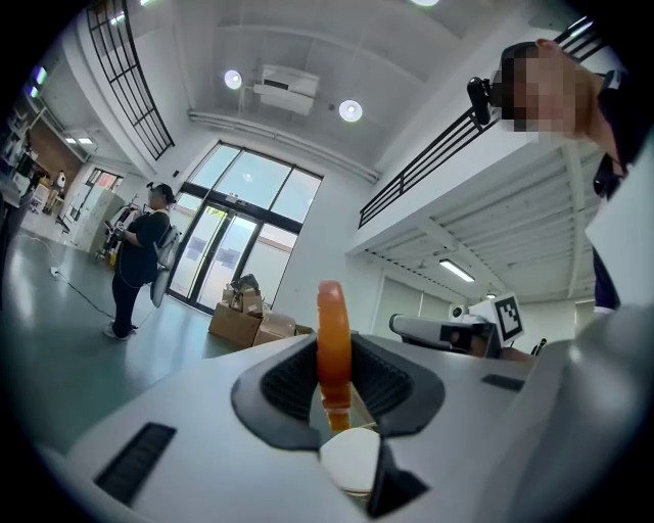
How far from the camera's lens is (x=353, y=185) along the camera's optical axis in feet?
13.745

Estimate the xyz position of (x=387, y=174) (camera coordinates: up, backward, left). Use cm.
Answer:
(223.4, -353.0, -151.3)

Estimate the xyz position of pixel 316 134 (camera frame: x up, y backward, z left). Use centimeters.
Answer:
(386.5, -392.8, 38.6)

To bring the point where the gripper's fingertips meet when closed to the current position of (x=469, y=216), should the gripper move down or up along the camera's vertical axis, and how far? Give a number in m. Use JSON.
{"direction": "up", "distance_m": 0.658}

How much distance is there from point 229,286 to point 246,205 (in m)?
2.031

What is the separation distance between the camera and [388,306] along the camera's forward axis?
3789 millimetres

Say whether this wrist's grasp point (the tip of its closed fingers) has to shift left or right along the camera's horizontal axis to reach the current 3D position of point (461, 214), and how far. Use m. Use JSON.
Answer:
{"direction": "right", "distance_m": 1.769}

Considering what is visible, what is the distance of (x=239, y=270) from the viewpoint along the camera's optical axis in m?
3.143

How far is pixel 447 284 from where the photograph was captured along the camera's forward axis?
4177mm

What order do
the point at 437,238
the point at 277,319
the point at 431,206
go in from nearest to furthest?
the point at 431,206
the point at 437,238
the point at 277,319

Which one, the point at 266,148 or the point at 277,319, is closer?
the point at 277,319

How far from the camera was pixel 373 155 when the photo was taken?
410.7cm

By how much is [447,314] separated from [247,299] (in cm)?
609.8

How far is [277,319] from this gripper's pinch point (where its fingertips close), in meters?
2.675

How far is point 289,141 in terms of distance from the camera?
3.529 meters

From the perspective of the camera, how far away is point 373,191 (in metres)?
4.053

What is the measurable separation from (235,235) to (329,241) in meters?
2.243

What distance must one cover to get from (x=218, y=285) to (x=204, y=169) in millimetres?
3309

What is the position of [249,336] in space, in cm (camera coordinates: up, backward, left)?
(-124.5, -222.0, 129.4)

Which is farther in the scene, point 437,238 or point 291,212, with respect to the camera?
point 291,212

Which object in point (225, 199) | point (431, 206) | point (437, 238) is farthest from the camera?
point (225, 199)

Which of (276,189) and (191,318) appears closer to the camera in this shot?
(191,318)

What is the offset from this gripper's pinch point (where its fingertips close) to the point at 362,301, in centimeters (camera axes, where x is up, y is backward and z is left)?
(-92.5, -344.2, -78.3)

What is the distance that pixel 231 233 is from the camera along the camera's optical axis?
3264mm

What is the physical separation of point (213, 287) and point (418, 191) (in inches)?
165.63

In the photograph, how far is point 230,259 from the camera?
10.327ft

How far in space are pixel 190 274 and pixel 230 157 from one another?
3406 millimetres
